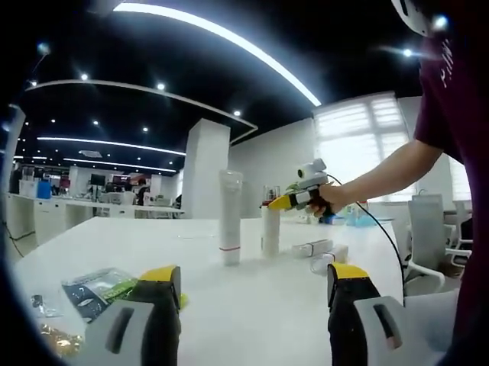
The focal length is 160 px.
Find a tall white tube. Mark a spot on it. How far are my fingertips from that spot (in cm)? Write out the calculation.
Where the fingertips would meet: at (248, 255), depth ≈ 12.4 cm
Tall white tube: at (230, 179), depth ≈ 30.4 cm
Forward = object depth − fingertip depth = 30.4 − 12.4 = 18.0 cm
Right of the fingertips ≈ -3.7 cm
Down from the fingertips ≈ -7.6 cm
Total distance = √(forward² + right² + down²) = √(18.0² + (-3.7)² + (-7.6)²) = 19.9 cm
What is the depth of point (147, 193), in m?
2.86
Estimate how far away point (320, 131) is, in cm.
257.7
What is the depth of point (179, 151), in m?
4.71
